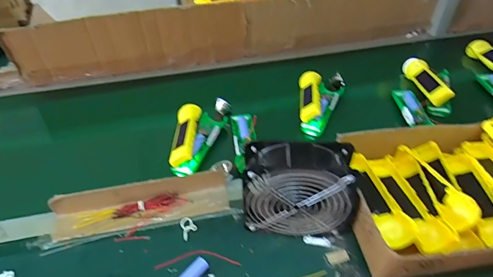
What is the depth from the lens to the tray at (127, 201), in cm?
52.3
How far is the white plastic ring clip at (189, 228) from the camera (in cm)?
50.8
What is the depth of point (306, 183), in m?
0.435
